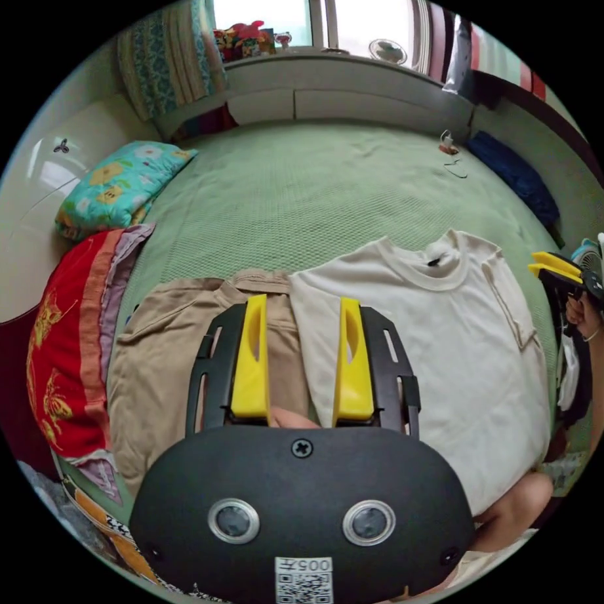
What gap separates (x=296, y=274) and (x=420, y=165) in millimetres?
780

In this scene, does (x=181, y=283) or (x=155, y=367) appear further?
(x=181, y=283)

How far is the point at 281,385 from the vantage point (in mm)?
216

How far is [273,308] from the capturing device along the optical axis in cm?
25.8

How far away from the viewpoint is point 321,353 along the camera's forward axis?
237mm

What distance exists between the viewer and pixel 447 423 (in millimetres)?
190

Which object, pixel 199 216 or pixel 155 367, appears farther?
pixel 199 216

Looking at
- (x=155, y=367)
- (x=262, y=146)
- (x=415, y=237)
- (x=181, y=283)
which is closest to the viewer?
(x=155, y=367)

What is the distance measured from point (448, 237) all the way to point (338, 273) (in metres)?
0.30

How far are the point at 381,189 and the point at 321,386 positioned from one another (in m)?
0.51

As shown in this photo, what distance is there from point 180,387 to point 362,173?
679 mm

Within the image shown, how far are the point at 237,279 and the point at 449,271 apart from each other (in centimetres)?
39.1

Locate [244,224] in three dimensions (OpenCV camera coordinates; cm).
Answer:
(-13.0, -17.6, 38.9)

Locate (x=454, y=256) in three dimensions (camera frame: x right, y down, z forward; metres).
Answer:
(0.315, -0.099, 0.297)

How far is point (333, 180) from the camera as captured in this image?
44.7 cm

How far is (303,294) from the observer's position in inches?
10.44

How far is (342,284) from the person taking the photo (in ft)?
0.97

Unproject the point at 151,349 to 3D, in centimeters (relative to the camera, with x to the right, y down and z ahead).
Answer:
(-23.2, 7.1, 22.2)

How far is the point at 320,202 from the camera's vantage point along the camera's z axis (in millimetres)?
397

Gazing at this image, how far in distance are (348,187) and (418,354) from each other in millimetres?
428

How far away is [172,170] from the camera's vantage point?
56.4 centimetres

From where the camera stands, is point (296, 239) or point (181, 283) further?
point (296, 239)

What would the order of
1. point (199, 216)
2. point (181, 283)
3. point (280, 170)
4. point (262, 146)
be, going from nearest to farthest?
point (181, 283), point (199, 216), point (280, 170), point (262, 146)
